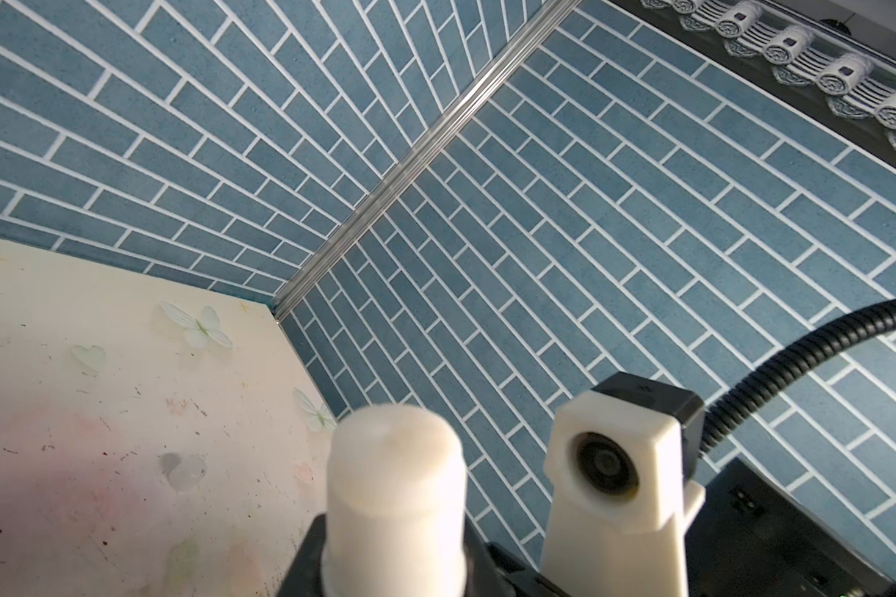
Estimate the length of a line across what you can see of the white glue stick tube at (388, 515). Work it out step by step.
Physical size ≈ 2.2 cm
Endpoints: (326, 515), (463, 515)
Size in pixels = 463 - 326 = 137 px
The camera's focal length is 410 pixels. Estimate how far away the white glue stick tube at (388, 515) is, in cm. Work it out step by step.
Distance = focal length · physical size / size in pixels = 410 · 2.2 / 137 = 6.6 cm
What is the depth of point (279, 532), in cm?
46.9
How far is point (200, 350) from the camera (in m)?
0.580
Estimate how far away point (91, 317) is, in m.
0.470
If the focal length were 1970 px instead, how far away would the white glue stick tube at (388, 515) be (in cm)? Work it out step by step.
Distance = focal length · physical size / size in pixels = 1970 · 2.2 / 137 = 31.6 cm
